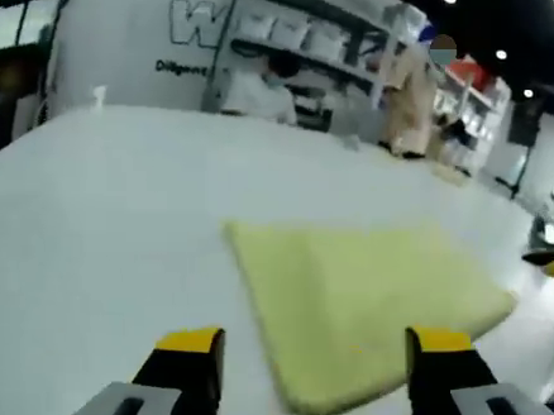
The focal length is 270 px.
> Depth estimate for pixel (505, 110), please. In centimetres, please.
355.1 centimetres.
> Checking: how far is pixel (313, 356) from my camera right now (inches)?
About 7.1 inches from the camera.
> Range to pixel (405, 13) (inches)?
The camera is 81.1 inches from pixel (405, 13).
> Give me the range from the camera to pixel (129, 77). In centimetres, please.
Around 208.8 centimetres.
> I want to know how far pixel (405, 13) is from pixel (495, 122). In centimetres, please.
Estimated: 315.1 centimetres.
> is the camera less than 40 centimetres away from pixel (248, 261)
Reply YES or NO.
YES.
